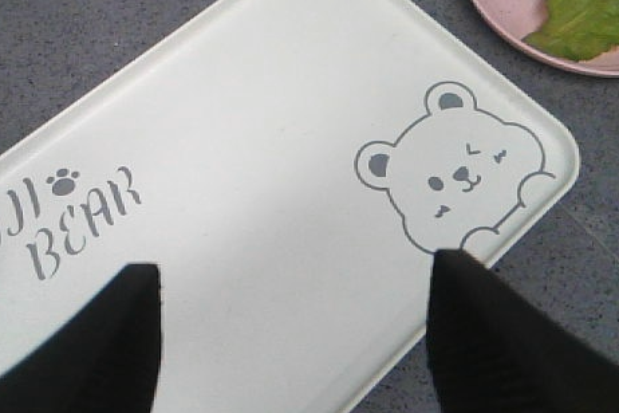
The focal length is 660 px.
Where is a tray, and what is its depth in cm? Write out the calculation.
Position in the image: (287, 154)
Opposite edges: (97, 88), (384, 372)
Size in the image = sqrt((384 - 97)^2 + (372 - 88)^2) = 404 px
Physical size: about 25.8 cm
Distance from the camera = focal length * physical size / size in the image = 660 * 25.8 / 404 = 42.1 cm
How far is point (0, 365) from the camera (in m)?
0.385
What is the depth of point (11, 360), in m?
0.386
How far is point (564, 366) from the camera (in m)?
0.080
